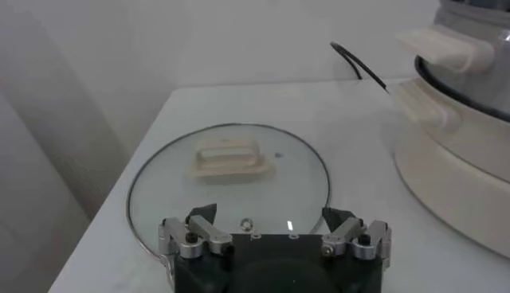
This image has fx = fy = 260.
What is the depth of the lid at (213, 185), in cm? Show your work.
Actual span ≈ 28.5 cm
Edge pixels: (127, 199), (326, 169)
Span in pixels = sqrt((326 - 127)^2 + (199 - 169)^2) = 201 px
Distance = focal length * actual span / span in pixels = 260 * 28.5 / 201 = 36.9 cm
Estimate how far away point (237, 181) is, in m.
0.371
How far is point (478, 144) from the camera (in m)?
0.242
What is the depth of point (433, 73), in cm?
28.4
